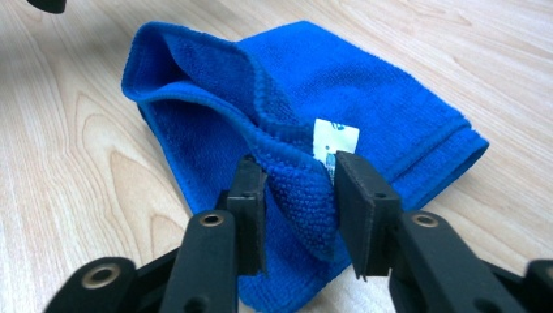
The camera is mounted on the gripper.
Is pixel x=419, y=226 in front of pixel x=359, y=28, as seen from the camera? Answer: yep
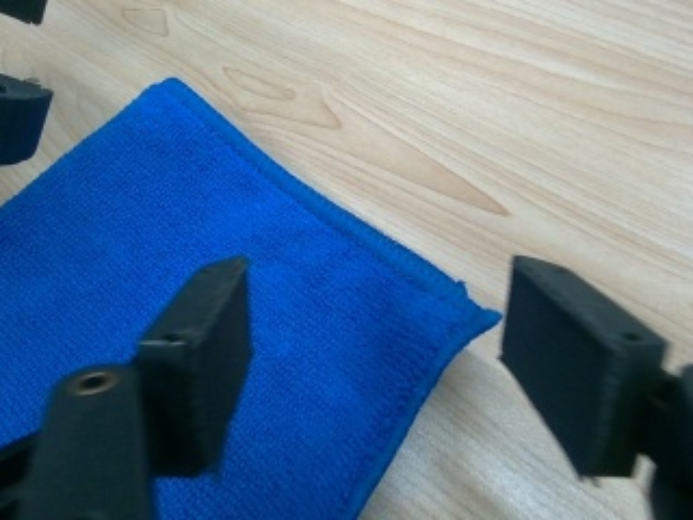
Is pixel x=206, y=150 in front of pixel x=642, y=27, as seen from the camera? Answer: yep
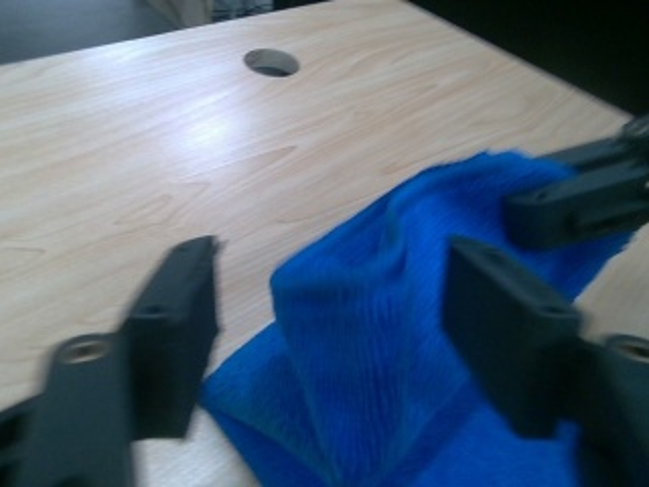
Is pixel x=151, y=230 in front of pixel x=495, y=343, as seen from the camera? Answer: nope
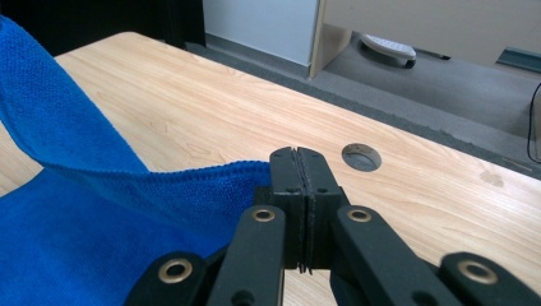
Is pixel x=244, y=97 in front of pixel x=425, y=168, as seen from the camera? Answer: nope
